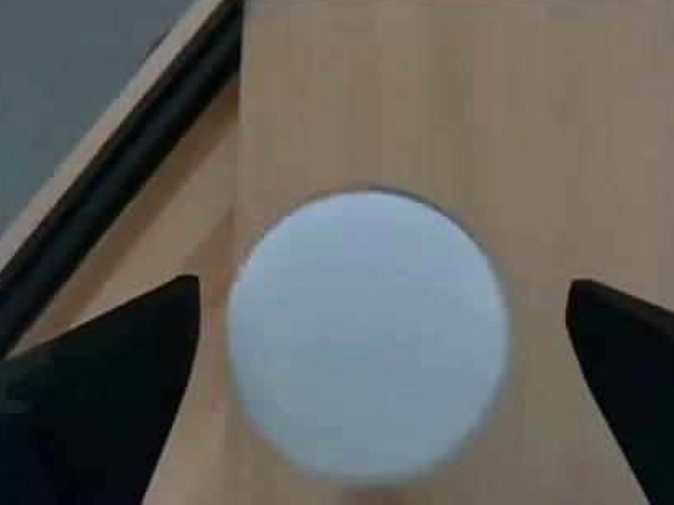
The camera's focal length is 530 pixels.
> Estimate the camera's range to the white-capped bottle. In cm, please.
9.0
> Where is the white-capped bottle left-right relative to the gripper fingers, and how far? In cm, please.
left by 0.6
